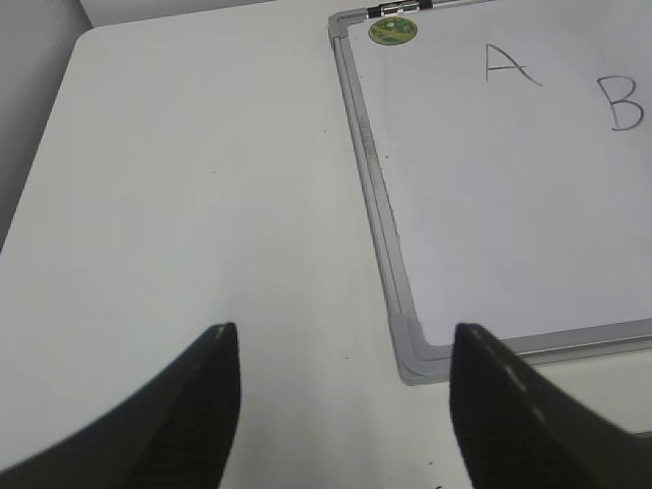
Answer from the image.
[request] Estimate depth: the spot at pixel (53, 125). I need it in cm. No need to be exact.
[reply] 54
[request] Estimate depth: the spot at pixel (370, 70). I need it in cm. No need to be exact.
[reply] 54
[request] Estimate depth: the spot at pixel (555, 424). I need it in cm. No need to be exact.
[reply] 8
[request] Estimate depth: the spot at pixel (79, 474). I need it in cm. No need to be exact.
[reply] 6
